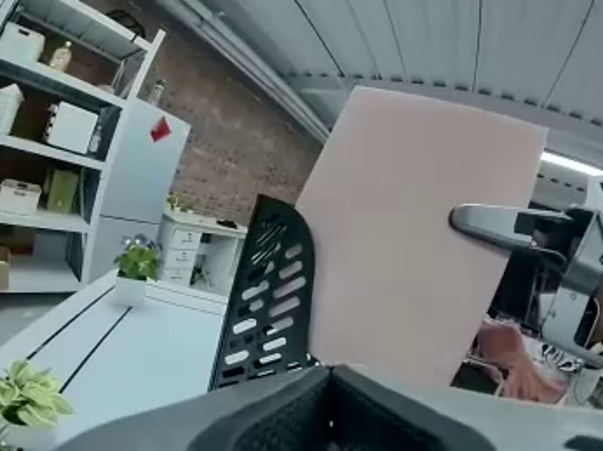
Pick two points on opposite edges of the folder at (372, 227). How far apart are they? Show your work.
True span ≈ 23.3 cm
Edges: (298, 209), (506, 261)
Span in pixels = sqrt((506 - 298)^2 + (261 - 209)^2) = 214 px
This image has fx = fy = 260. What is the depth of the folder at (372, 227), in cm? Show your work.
Distance from the camera = focal length * true span / span in pixels = 260 * 23.3 / 214 = 28.3 cm
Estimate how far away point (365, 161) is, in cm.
30.1
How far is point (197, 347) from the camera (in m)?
0.463
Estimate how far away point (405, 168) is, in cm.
28.1
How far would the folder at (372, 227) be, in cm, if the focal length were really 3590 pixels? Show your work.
Distance from the camera = focal length * true span / span in pixels = 3590 * 23.3 / 214 = 390.9 cm
